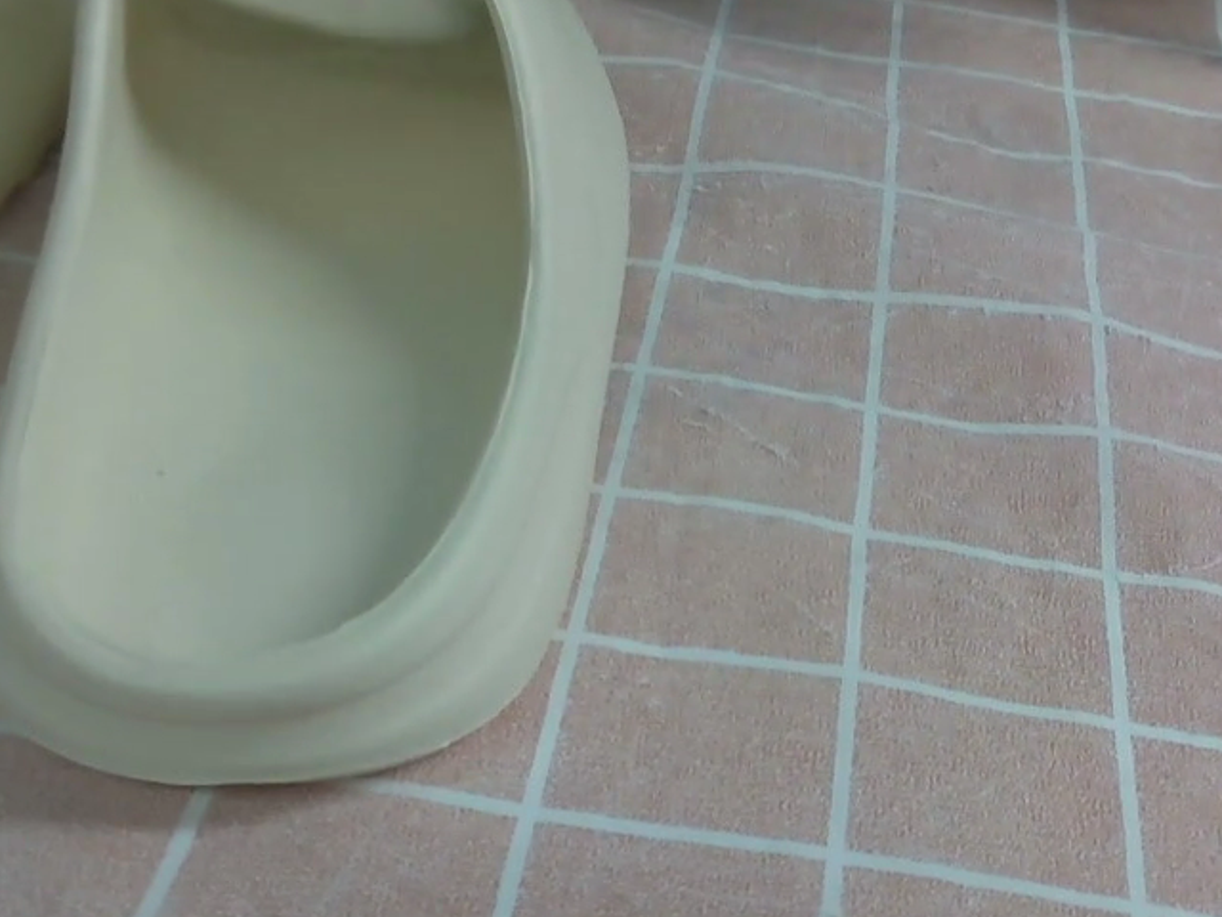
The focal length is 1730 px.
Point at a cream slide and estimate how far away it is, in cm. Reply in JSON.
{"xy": [273, 532], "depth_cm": 29.0}
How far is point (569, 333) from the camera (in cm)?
30.1
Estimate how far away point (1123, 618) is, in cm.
32.5
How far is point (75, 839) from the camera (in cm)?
26.2
